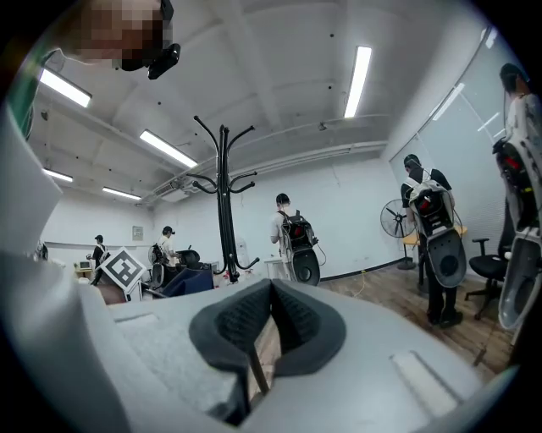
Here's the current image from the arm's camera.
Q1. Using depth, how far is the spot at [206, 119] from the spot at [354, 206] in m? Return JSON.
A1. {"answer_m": 3.90}

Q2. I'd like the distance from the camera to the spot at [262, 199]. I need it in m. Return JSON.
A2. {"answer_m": 3.31}

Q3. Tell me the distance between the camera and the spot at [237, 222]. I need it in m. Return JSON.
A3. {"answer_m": 3.38}

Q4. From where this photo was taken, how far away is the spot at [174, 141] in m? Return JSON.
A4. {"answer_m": 2.45}

